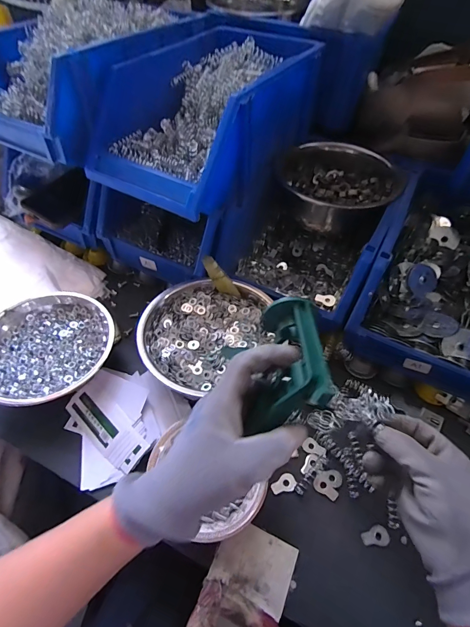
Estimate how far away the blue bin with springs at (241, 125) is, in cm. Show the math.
Opposite edges: (94, 127), (309, 127)
Actual size ≈ 31.3 cm
Apparent size = 309 − 94 = 215 px
Focal length ≈ 340 px
Depth = focal length × actual size ÷ apparent size = 340 × 31.3 ÷ 215 = 49.5 cm
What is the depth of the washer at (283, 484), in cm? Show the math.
Opposite edges: (273, 494), (293, 476)
Actual size ≈ 3.1 cm
Apparent size = √((293 − 273)² + (494 − 476)²) = 27 px
Depth = focal length × actual size ÷ apparent size = 340 × 3.1 ÷ 27 = 39.0 cm
